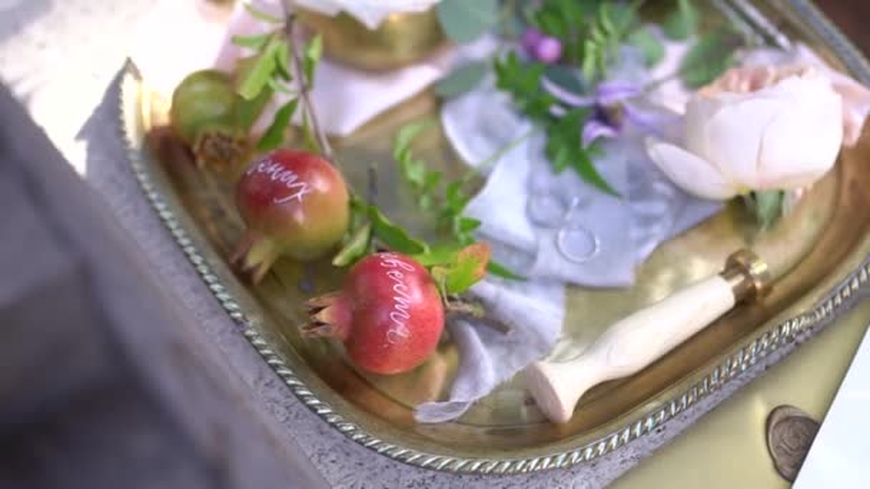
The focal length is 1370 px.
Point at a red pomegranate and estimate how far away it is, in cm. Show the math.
Location: (382, 313)
Opposite edges: (302, 328), (442, 310)
Apparent size = √((442 - 302)² + (328 - 310)²) = 141 px
Physical size ≈ 6.7 cm
Depth = focal length × physical size / apparent size = 1370 × 6.7 / 141 = 65.1 cm
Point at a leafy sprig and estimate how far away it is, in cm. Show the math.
Location: (441, 200)
Opposite edges: (399, 130), (502, 278)
Apparent size = √((502 - 399)² + (278 - 130)²) = 180 px
Physical size ≈ 9.6 cm
Depth = focal length × physical size / apparent size = 1370 × 9.6 / 180 = 73.1 cm
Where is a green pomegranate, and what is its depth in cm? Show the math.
Location: (209, 119)
Opposite edges: (193, 72), (226, 166)
Apparent size = √((226 - 193)² + (166 - 72)²) = 100 px
Physical size ≈ 5.4 cm
Depth = focal length × physical size / apparent size = 1370 × 5.4 / 100 = 74.0 cm
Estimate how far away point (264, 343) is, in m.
0.677
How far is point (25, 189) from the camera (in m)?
0.563
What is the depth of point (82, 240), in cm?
55.5
